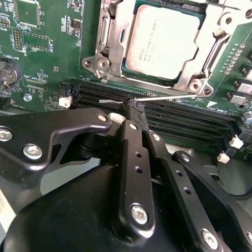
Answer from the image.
What's the z-distance of the locking lever at pixel (179, 95) from the camera? (in inches) Round it.
7 inches

Depth reading at the green motherboard at pixel (43, 31)? (in inches) Round it.
6 inches

Pick the farther one: pixel (186, 9) or the cpu cover at pixel (106, 50).
the cpu cover at pixel (106, 50)

Which is closest to the camera between pixel (18, 144) and pixel (232, 63)?
pixel (18, 144)

Could you check if pixel (159, 127) is closer to the camera than 20 inches?
yes

Please verify whether the lens is less than 3 inches from pixel (90, 28).
no

Let me check the distance from the locking lever at pixel (179, 95) to the cpu cover at pixel (106, 50). (in inches) Round it.
3 inches

Please tell me the depth of pixel (238, 164) as seen from the camera. (in inches) Round it.
8 inches

